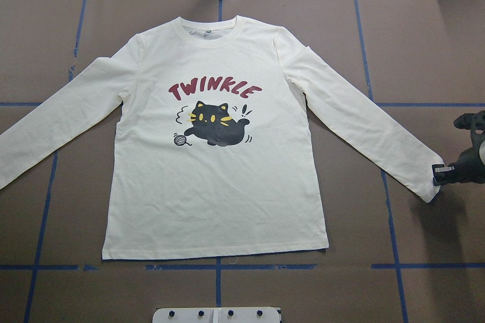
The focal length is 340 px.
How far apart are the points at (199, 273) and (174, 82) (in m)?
0.489
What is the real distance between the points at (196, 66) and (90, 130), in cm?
32.3
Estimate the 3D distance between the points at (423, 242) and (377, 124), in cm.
30.1
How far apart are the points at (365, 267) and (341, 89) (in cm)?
44.9
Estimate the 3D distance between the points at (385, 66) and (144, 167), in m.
0.699
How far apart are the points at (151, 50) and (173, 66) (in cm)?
7.9
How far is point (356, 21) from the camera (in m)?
1.001
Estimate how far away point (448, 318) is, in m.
0.731
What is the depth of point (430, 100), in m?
0.913
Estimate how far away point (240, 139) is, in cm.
85.9
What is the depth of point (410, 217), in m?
0.801
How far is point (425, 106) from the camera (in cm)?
90.4
